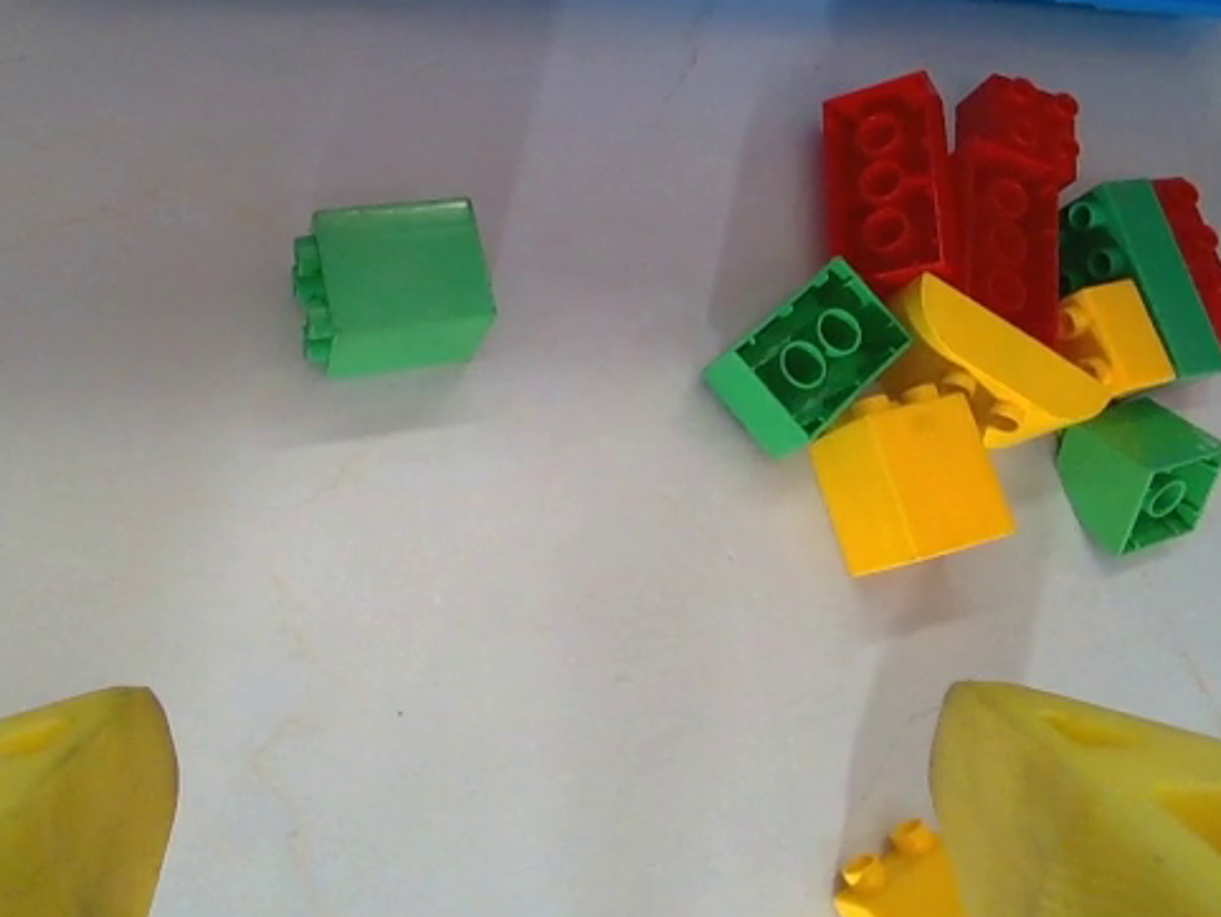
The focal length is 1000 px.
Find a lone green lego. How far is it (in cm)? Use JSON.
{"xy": [396, 284], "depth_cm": 23.1}
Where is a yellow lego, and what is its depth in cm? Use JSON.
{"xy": [903, 913], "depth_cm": 22.8}
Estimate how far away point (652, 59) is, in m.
0.31
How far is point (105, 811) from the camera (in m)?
0.08
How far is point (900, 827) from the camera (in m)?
0.25
